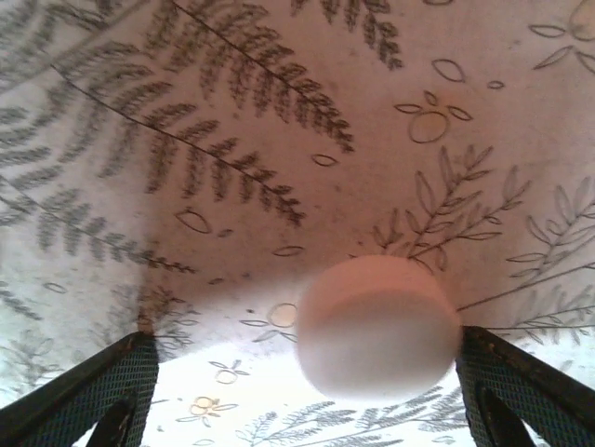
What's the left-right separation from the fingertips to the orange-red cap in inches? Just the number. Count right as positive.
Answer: 0.6
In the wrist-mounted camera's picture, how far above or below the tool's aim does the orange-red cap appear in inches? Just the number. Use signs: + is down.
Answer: -0.6
